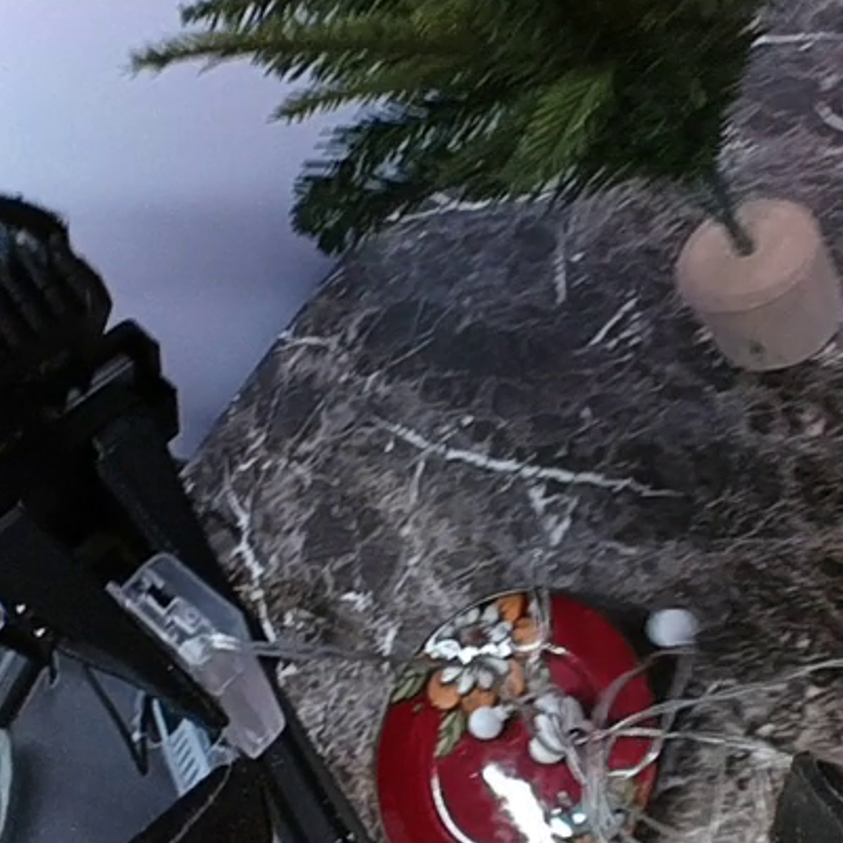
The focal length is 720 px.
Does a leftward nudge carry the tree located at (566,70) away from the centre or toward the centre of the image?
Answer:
toward the centre
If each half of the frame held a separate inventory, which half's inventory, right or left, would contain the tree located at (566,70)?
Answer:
right
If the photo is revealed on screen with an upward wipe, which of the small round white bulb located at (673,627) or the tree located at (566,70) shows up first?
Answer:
the small round white bulb
